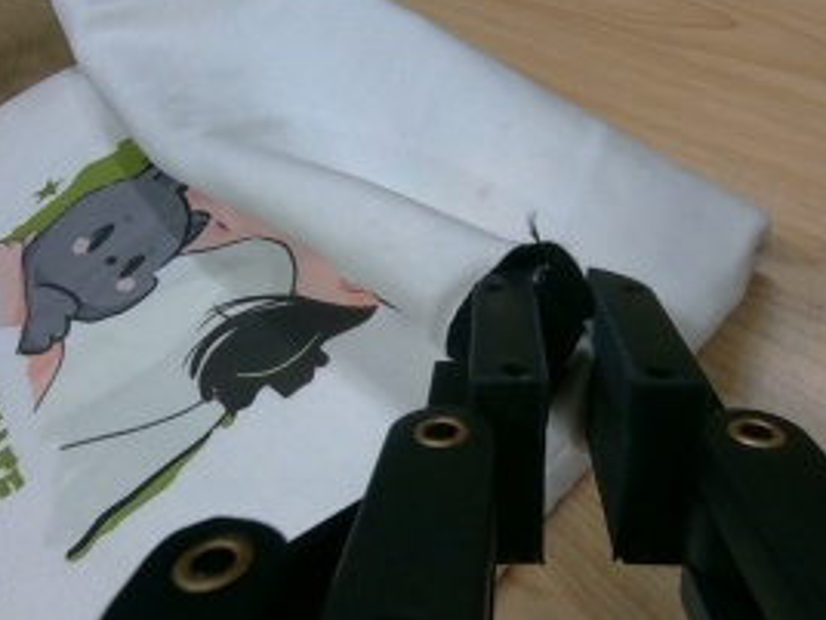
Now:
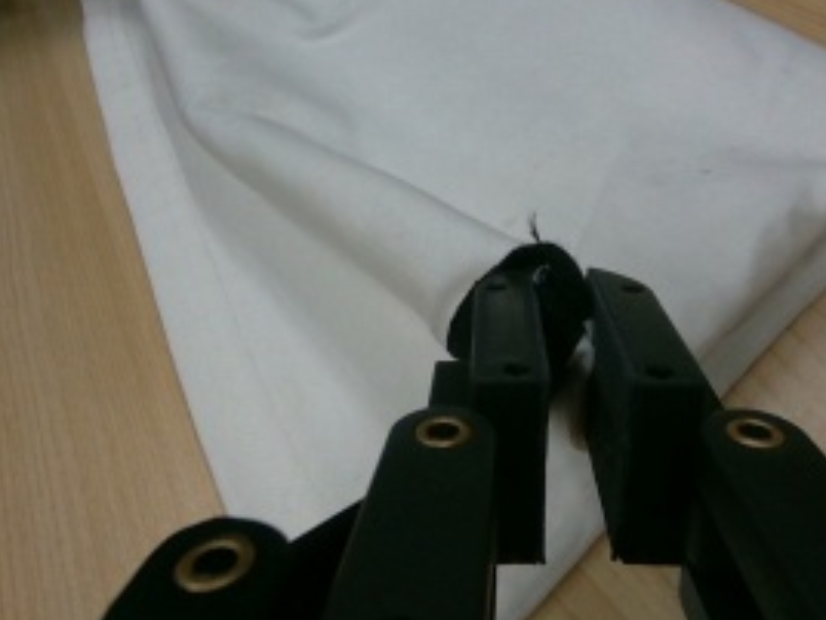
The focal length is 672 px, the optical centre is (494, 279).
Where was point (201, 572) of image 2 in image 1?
on the gripper
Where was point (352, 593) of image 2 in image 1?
on the gripper
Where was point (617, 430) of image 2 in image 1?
on the gripper
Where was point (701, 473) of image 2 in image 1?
on the gripper
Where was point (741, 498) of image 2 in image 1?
on the gripper
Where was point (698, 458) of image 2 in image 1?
on the gripper
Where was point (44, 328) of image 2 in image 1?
out of view
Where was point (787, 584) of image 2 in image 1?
on the gripper
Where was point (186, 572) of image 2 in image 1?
on the gripper
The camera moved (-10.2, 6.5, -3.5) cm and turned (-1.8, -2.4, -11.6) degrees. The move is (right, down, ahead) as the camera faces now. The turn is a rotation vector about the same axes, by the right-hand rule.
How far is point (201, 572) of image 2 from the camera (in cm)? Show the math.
In image 1: it moves with the camera, so can't triangulate
Depth ≈ 5.6 cm
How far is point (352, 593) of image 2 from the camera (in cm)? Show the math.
In image 1: it moves with the camera, so can't triangulate
Depth ≈ 5.0 cm
